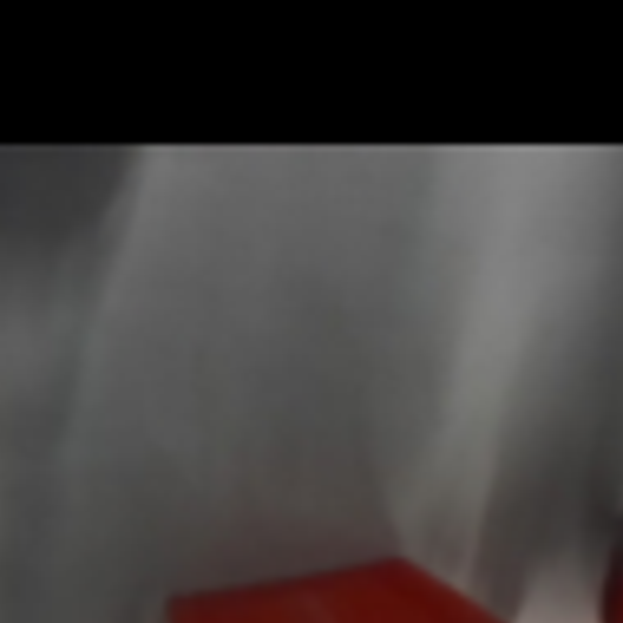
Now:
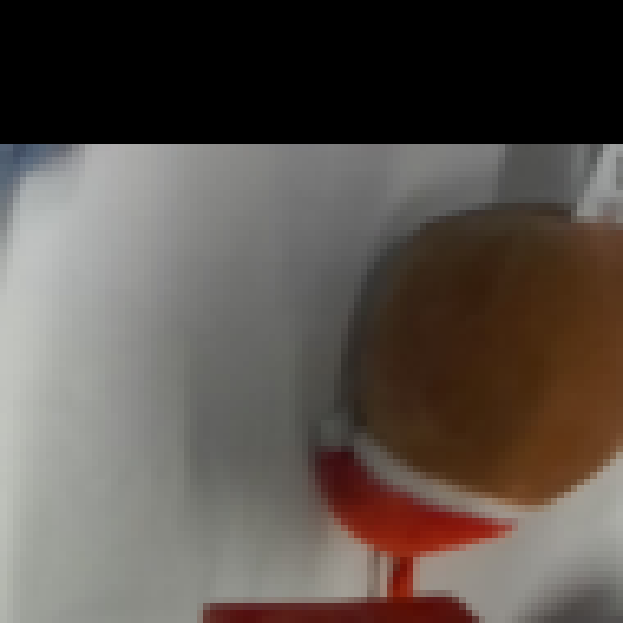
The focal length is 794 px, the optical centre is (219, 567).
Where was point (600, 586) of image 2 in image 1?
out of view
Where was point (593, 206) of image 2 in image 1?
out of view
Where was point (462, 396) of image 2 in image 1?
out of view
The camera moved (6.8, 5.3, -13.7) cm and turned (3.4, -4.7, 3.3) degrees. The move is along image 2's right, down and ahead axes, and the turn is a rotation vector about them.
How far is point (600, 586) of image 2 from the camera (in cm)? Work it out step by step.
Same point in image 1: out of view, so can't triangulate
Depth by eye: about 33.1 cm
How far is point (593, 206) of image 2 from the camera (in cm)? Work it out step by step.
Same point in image 1: out of view, so can't triangulate
Depth by eye: about 23.3 cm
